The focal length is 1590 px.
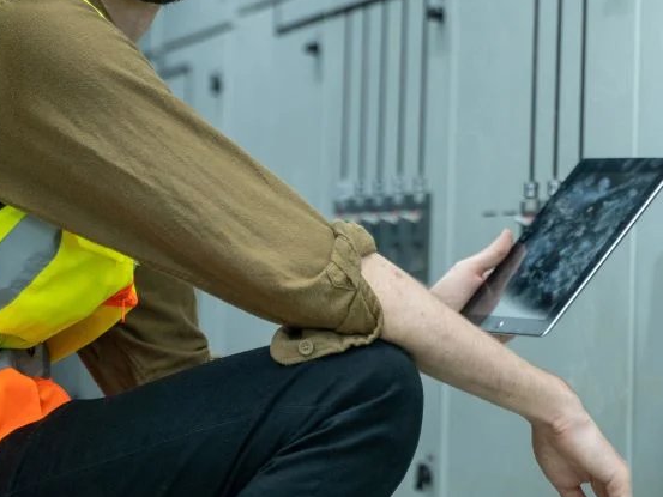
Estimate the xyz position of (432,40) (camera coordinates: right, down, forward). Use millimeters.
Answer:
(181, -377, 2865)

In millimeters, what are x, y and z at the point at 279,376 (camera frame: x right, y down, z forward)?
(-46, 115, 1458)

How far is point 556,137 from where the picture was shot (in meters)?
2.42

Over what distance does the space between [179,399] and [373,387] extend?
18cm

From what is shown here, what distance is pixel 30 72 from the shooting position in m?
1.41

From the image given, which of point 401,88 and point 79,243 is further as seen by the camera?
point 401,88

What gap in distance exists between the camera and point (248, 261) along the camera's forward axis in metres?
1.39

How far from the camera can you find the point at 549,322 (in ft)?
5.26

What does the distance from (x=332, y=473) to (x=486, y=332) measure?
0.23 m

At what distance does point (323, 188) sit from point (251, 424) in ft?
6.51

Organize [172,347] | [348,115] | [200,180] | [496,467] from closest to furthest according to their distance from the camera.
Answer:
[200,180] < [172,347] < [496,467] < [348,115]

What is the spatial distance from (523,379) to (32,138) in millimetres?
491

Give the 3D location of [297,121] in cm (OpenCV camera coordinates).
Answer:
(-7, -28, 359)

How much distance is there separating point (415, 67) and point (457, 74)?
0.19m

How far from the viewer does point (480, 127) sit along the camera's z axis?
2675mm

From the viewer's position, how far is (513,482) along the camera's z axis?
2.53 metres

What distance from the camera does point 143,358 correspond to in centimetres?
197

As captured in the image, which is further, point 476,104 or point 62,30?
point 476,104

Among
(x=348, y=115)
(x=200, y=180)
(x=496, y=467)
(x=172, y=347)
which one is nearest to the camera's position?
(x=200, y=180)

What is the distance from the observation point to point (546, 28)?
2.46m

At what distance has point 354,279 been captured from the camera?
56.4 inches

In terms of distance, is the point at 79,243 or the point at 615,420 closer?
the point at 79,243

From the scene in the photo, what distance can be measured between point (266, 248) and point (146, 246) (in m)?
0.11
